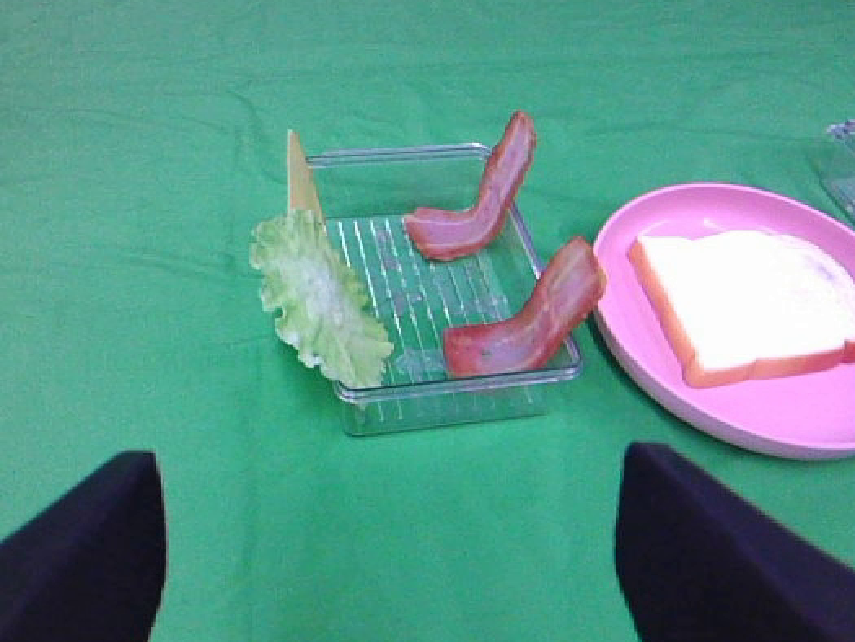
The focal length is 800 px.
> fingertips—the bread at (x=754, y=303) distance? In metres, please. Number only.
0.438
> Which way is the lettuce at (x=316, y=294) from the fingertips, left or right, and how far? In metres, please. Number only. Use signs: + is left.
0.033
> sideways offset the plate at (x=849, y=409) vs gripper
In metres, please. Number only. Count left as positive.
-0.275
